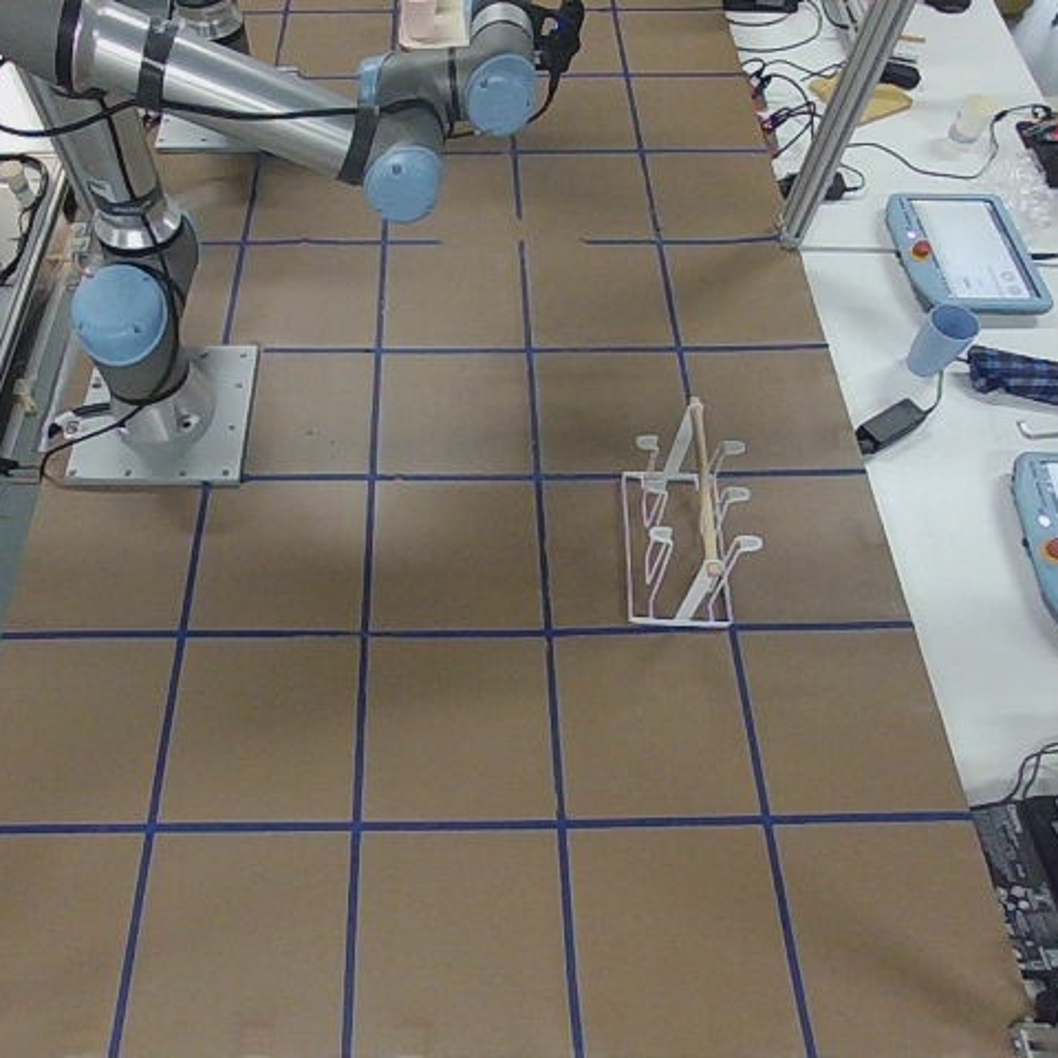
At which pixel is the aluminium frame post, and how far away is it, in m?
(871, 49), 1.109 m
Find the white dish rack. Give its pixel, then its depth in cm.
(684, 558), 110.7 cm
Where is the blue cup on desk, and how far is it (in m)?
(946, 331), 1.302 m
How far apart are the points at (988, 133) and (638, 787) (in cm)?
157.4
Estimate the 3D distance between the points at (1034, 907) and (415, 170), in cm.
103.7
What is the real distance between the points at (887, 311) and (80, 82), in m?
1.308
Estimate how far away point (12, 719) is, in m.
1.007
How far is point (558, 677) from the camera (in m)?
1.028
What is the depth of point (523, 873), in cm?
91.7
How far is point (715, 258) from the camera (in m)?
1.395
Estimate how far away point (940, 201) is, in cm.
153.4
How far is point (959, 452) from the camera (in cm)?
128.5
